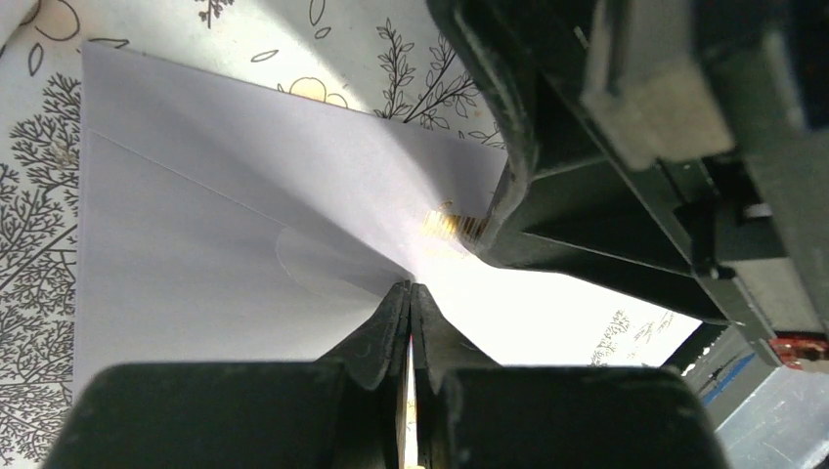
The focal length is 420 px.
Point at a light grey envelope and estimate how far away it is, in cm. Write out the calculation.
Location: (260, 192)
Edge pixels: (80, 215), (422, 224)
Size in pixels = √((422 - 80)² + (224 - 215)²) = 342 px
True size ≈ 9.4 cm
Distance from the camera = focal length · true size / size in pixels = 420 · 9.4 / 342 = 11.5 cm
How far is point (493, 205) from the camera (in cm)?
13.0
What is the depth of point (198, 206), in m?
0.112
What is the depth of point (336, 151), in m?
0.120
